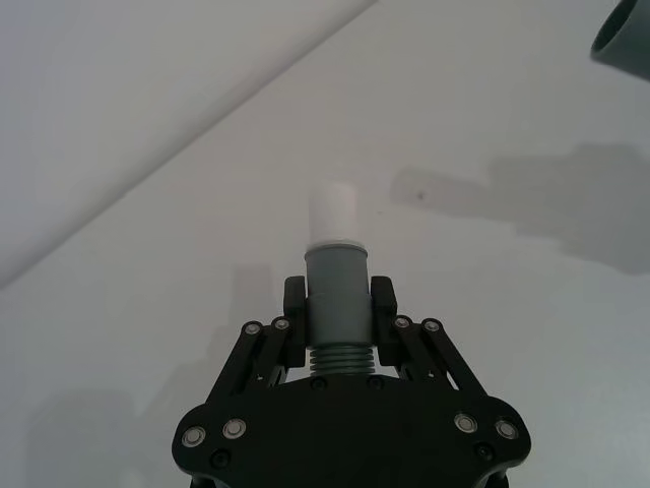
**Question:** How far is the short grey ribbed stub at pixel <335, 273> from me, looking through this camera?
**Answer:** approx. 6.1 inches

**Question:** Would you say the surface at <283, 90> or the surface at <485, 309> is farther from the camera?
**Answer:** the surface at <283, 90>

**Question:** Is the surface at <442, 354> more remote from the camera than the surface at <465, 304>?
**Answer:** nope

